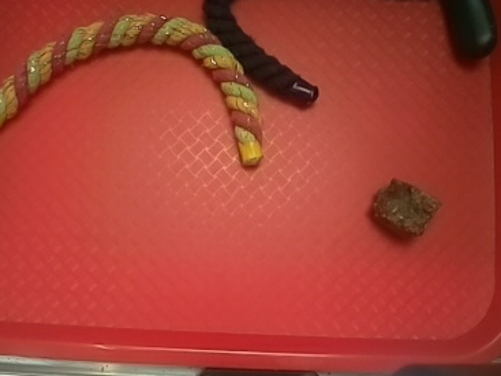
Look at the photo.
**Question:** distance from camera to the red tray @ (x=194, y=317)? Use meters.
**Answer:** 0.281 m

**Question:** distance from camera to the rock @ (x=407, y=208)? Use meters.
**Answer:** 0.264 m

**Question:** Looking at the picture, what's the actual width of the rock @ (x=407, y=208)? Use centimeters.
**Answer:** 3.4 cm

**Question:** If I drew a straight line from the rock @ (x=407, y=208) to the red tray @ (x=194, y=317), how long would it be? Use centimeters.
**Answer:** 14.4 cm

